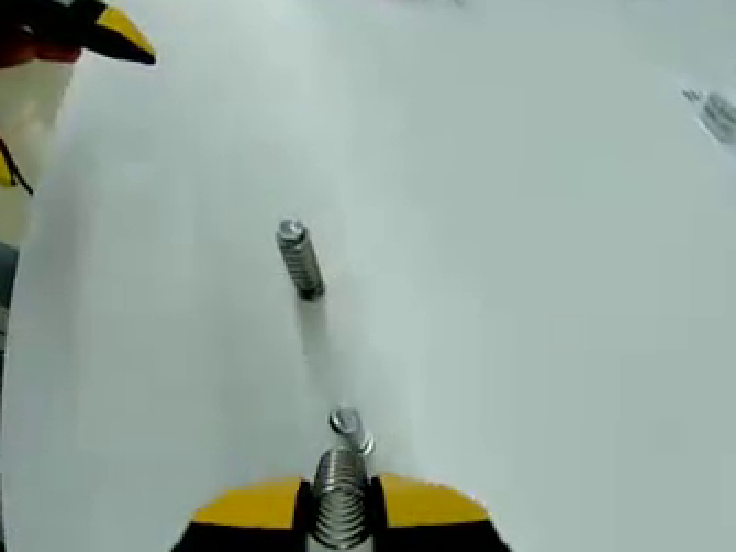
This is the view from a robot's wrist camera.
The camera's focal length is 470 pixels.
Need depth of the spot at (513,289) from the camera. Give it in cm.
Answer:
24.7 cm
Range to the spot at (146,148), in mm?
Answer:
326 mm
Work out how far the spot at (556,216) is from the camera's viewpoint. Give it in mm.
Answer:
270 mm
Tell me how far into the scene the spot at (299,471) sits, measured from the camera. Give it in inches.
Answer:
8.1 in
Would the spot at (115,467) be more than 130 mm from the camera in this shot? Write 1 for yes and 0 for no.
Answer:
1
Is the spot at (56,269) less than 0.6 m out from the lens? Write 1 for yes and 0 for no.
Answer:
1
